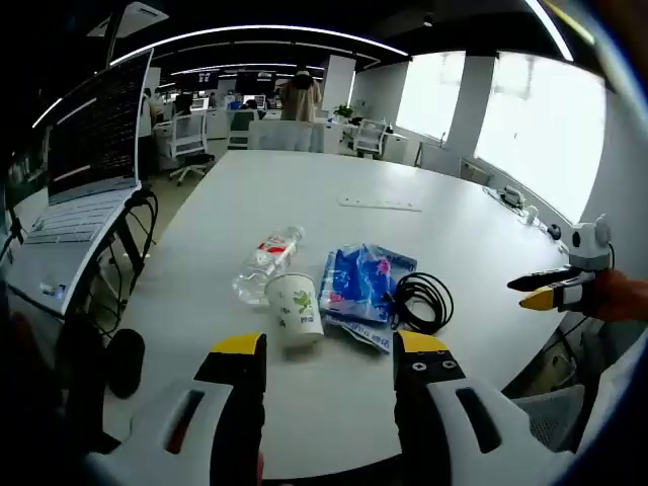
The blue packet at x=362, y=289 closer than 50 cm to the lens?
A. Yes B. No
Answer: A
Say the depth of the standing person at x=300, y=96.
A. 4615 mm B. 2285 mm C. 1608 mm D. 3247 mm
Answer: B
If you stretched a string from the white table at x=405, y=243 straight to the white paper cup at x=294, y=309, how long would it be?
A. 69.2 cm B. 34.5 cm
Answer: B
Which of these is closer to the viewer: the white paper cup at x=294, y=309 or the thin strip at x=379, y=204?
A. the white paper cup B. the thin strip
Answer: A
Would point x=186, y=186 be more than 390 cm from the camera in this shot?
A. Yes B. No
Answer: B
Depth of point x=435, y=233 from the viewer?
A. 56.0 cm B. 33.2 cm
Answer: A
